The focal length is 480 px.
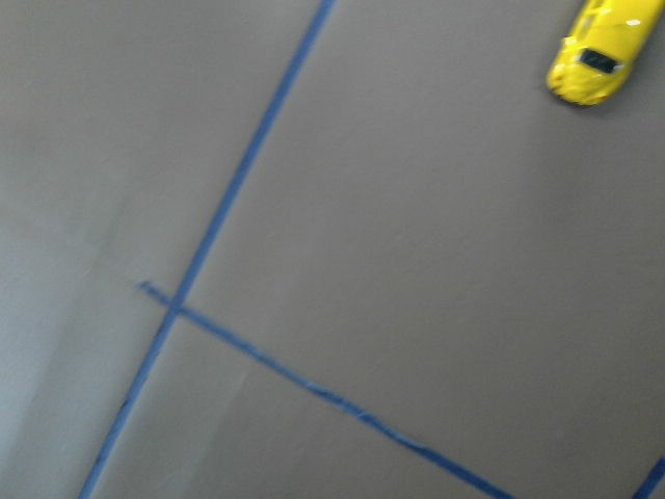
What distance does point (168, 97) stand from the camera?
394mm

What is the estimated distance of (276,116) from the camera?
382mm

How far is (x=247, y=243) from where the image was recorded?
0.396 m

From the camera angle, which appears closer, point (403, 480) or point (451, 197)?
point (451, 197)

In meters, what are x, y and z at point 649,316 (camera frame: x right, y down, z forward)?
(0.234, 0.047, 0.355)

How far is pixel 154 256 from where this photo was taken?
1.343 feet

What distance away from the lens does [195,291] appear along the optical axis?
40.7cm

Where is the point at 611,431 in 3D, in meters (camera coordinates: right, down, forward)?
(0.213, 0.137, 0.368)

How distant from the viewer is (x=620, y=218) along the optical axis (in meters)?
0.352

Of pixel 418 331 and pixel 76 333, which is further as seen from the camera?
pixel 76 333

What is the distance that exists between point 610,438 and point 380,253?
8.87 inches

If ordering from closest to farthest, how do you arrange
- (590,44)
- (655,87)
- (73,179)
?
(590,44), (655,87), (73,179)

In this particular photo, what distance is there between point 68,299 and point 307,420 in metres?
0.235

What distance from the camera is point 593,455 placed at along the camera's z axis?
372 millimetres

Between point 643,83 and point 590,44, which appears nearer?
point 590,44

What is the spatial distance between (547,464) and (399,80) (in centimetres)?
31.8

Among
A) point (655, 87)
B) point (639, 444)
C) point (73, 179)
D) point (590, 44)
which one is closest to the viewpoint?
point (590, 44)

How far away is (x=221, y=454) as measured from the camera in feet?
1.373

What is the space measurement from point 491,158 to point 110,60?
31.7 cm

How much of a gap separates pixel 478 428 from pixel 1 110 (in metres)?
0.484

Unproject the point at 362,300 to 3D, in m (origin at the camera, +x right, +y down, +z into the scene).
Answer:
(0.023, 0.039, 0.387)

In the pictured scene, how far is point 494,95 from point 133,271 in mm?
323

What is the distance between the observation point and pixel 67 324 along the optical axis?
429mm
